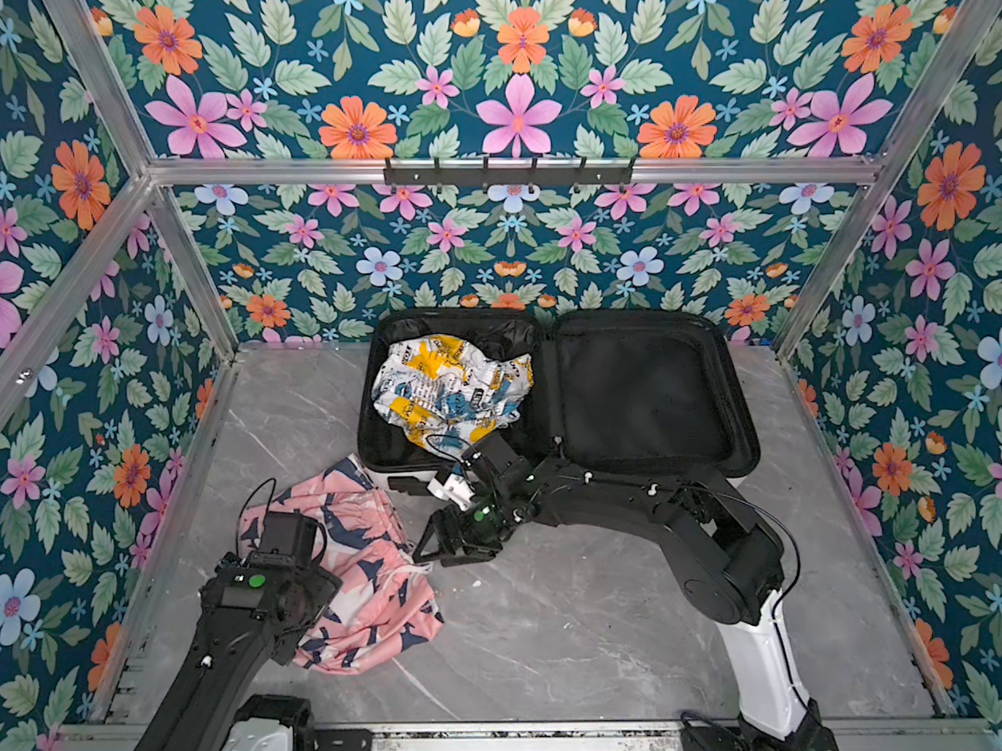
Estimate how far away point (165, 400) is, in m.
1.05
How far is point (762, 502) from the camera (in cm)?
100.0
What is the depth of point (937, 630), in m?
0.87
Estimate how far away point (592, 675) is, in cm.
82.3
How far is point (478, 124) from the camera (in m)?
0.90
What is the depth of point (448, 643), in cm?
85.1
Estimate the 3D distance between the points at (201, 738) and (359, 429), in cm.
54.9
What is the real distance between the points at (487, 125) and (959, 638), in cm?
101.4
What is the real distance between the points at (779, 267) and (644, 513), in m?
0.78
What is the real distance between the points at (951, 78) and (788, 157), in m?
0.21
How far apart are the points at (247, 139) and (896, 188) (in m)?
1.04
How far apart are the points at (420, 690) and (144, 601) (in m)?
0.47
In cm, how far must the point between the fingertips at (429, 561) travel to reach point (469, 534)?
10.4
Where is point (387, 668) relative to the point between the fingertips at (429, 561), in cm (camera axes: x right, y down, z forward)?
-5.1, 12.8, -7.7
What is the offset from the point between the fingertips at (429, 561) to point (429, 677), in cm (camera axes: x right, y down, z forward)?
0.5, 14.6, -6.4
